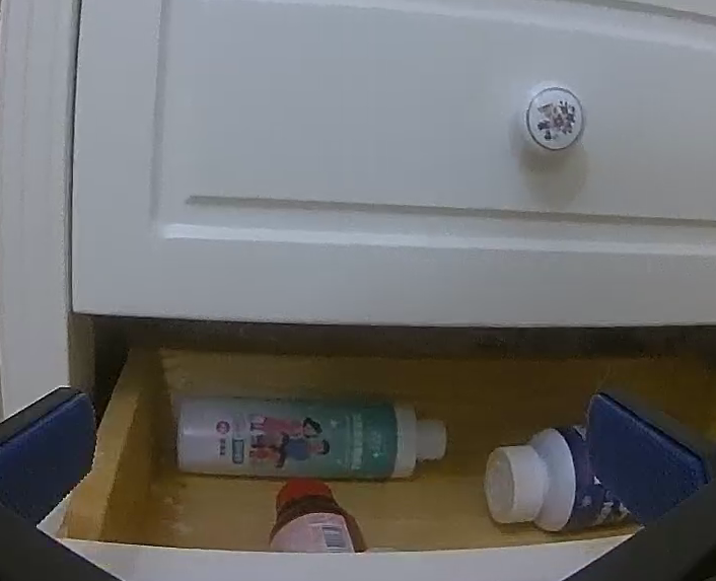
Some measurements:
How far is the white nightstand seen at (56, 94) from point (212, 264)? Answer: 9.6 centimeters
